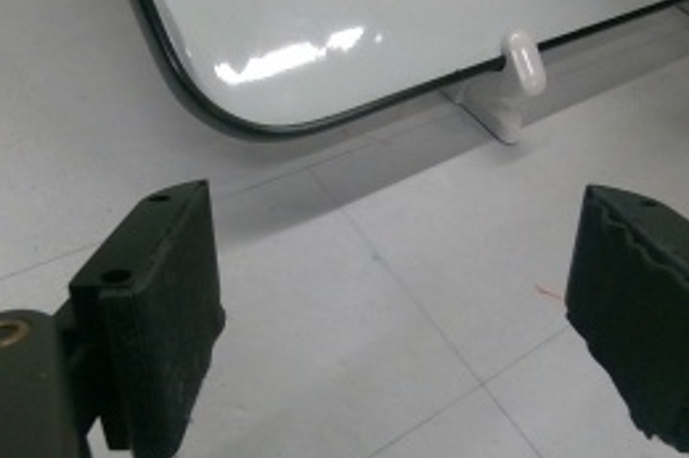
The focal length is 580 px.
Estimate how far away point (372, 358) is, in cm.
15.8
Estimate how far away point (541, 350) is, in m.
0.168
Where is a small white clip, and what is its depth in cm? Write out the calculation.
Pixel: (491, 96)
Edge pixels: (478, 118), (542, 62)
Size in the image = √((542 − 478)² + (118 − 62)²) = 85 px
True size ≈ 3.1 cm
Distance from the camera = focal length × true size ÷ size in the image = 580 × 3.1 ÷ 85 = 21.2 cm
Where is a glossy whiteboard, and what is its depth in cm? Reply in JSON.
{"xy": [300, 38], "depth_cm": 16.1}
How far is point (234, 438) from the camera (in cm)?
14.0
